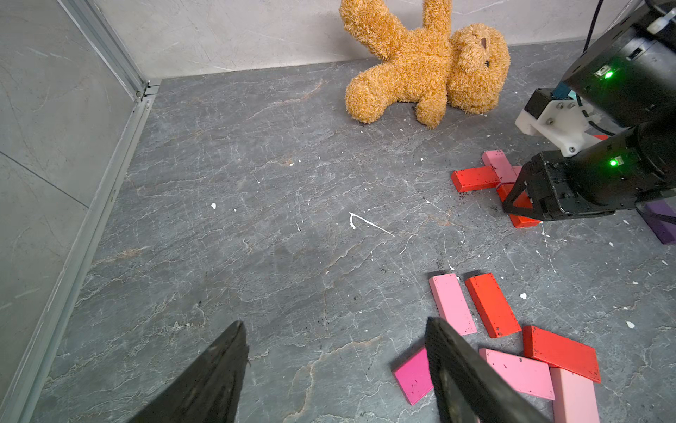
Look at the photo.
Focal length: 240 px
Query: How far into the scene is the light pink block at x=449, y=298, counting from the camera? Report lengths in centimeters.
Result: 26.6 centimeters
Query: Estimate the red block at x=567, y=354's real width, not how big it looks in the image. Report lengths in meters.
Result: 0.030 meters
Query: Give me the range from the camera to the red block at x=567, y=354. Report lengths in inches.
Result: 9.5 inches
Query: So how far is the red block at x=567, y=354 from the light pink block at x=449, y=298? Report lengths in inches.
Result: 4.7 inches
